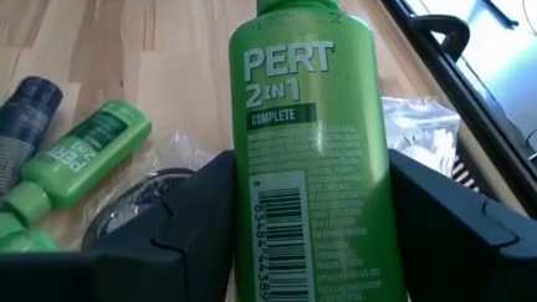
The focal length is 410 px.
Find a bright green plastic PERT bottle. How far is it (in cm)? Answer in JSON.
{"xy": [316, 254], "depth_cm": 8.1}
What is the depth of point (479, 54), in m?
2.30
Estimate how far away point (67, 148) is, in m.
0.25
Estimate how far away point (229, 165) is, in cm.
9.3
